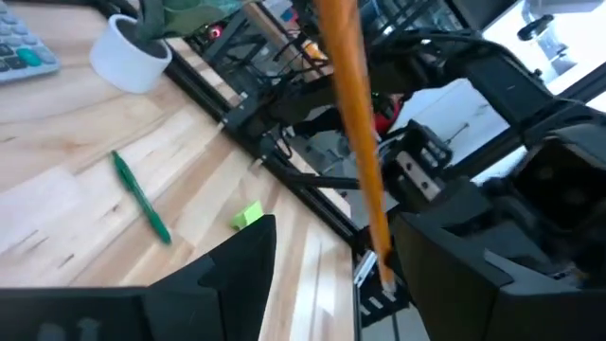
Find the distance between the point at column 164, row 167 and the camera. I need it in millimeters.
about 450 millimeters
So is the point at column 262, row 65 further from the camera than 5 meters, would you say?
no
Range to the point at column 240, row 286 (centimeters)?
about 6.8 centimeters
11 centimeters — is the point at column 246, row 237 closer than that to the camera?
yes
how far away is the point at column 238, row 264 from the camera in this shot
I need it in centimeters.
about 6.8 centimeters
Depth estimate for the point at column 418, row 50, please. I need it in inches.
about 15.5 inches
